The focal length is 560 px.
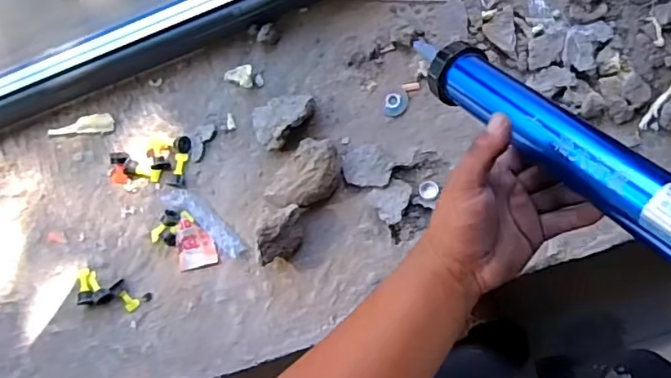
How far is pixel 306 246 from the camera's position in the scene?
101.9 centimetres

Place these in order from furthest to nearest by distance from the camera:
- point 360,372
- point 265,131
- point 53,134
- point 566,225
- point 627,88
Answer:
point 53,134
point 265,131
point 627,88
point 566,225
point 360,372

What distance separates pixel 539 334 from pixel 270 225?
0.745 meters

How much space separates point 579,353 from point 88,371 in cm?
104.9

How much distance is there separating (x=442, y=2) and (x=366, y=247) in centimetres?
44.6

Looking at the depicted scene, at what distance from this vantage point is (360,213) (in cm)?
98.9

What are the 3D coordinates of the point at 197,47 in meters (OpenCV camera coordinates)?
(-0.251, -0.265, 1.061)

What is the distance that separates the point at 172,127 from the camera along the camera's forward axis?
107.1 centimetres

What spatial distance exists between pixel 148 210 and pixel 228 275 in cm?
19.9

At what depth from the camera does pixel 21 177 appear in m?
1.159

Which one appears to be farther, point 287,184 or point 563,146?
point 287,184

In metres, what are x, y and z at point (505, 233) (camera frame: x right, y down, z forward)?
(0.146, 0.037, 0.473)

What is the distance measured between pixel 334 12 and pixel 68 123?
0.560m

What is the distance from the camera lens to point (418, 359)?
43.5 centimetres

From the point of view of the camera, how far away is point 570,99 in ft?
2.905

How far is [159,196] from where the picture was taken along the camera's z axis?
1.072m

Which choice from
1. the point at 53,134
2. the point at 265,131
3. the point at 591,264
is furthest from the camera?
the point at 591,264

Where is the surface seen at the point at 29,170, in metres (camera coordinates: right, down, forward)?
(-0.588, -0.040, 1.157)

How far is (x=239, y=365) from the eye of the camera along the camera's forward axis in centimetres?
104.3

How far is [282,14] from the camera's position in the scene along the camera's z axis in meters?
1.012

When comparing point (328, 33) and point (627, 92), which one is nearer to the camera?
point (627, 92)

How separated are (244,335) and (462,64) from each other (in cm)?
69.1

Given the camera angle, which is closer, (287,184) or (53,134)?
(287,184)
